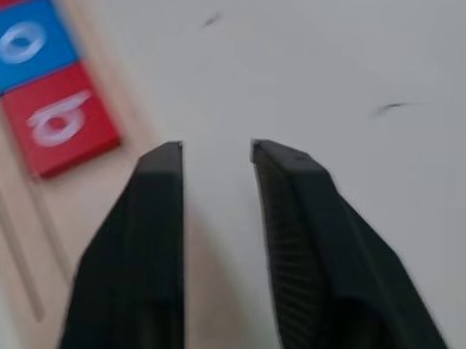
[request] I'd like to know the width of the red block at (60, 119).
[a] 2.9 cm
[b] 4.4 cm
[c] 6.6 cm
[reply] a
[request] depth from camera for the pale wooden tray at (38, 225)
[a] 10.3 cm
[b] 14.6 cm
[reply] b
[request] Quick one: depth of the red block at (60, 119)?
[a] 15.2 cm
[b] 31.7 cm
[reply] a
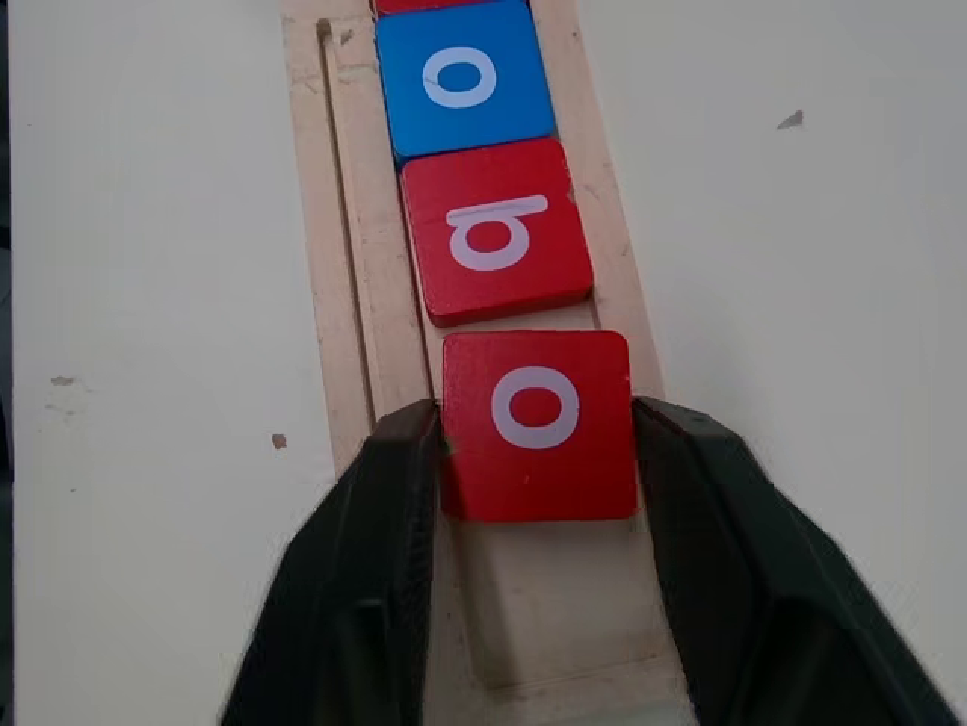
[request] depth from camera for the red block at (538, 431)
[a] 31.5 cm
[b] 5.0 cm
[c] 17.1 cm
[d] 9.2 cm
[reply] d
